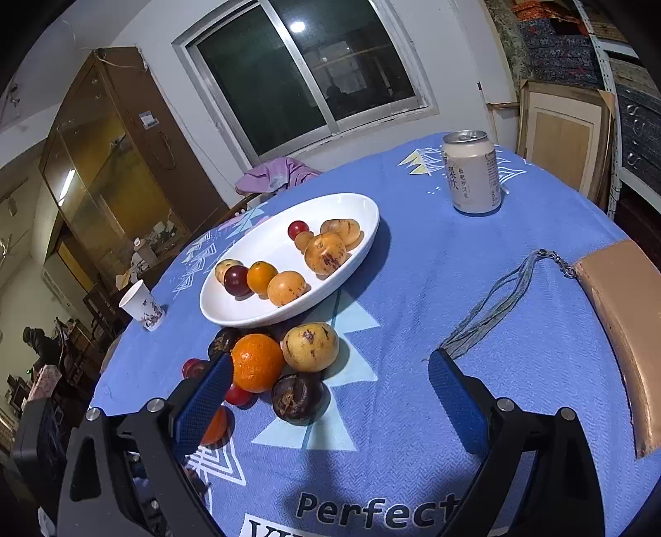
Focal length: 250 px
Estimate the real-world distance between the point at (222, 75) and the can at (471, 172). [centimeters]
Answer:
165.2 cm
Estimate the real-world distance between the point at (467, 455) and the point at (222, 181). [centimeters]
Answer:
166.8 cm
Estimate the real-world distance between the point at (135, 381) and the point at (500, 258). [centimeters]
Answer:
51.4 cm
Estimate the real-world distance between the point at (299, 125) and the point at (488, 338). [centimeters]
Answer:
152.6 cm
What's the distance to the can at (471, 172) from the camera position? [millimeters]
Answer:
220 mm
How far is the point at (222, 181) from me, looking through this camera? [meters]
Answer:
1.398 m
